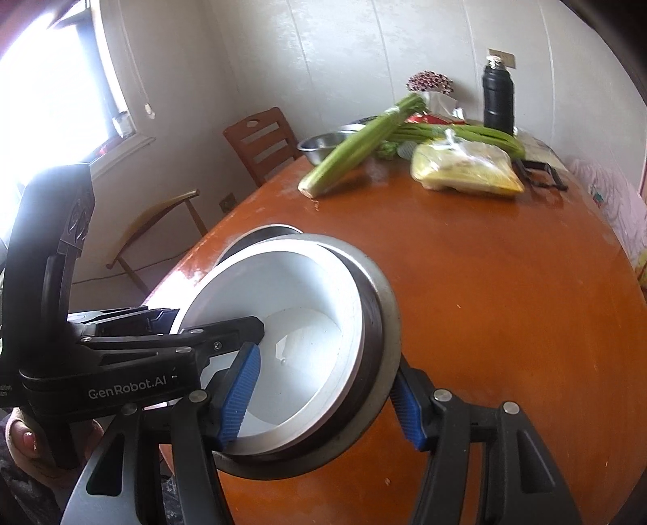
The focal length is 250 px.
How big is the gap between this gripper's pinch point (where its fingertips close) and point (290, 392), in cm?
3.1

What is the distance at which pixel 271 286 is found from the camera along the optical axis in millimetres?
149

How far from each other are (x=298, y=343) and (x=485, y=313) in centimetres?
19.9

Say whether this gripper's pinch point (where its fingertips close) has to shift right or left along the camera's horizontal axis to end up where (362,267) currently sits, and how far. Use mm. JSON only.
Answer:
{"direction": "right", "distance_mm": 19}

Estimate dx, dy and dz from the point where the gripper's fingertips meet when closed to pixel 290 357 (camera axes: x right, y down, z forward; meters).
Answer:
(-0.019, 0.009, 0.013)

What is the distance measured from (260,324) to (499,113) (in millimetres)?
790

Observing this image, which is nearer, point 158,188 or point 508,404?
point 508,404

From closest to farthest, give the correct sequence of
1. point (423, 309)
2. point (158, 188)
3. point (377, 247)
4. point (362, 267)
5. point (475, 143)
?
point (362, 267), point (423, 309), point (377, 247), point (475, 143), point (158, 188)

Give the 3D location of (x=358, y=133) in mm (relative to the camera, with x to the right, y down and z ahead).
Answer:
(78, -305, 437)

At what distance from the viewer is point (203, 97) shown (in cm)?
90.9

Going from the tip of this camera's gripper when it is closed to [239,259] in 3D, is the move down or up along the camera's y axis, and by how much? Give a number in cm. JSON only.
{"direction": "up", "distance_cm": 4.9}

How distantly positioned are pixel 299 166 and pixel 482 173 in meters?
0.461

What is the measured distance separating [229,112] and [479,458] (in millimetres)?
1607

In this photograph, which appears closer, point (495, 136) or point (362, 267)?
point (362, 267)

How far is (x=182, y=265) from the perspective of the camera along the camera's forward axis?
41.0 cm

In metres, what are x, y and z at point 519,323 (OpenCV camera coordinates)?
(0.208, 0.043, 0.195)

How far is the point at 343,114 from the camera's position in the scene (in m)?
1.033

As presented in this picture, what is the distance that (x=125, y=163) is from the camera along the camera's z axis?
2.258ft

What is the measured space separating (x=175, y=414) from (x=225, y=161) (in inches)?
55.58

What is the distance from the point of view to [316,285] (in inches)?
5.27

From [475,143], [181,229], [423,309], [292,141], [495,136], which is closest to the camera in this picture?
[423,309]

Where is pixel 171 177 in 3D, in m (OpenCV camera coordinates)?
(-0.690, -0.487, 0.921)

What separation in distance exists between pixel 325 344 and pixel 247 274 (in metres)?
0.061

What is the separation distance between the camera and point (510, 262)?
9.83 inches

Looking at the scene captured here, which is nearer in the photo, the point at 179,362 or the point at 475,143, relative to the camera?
the point at 179,362

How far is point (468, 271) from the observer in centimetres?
25.9

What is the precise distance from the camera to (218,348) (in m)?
0.120
